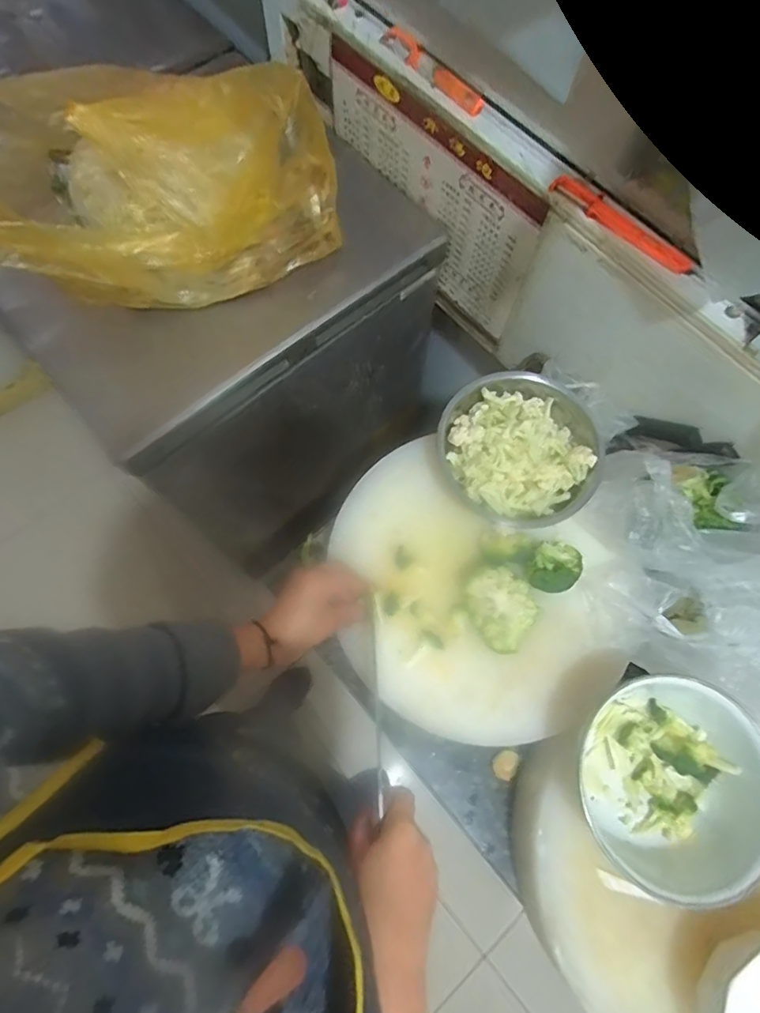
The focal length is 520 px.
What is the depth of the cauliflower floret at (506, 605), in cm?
58.2
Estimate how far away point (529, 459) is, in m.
0.570
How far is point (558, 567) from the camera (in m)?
0.583
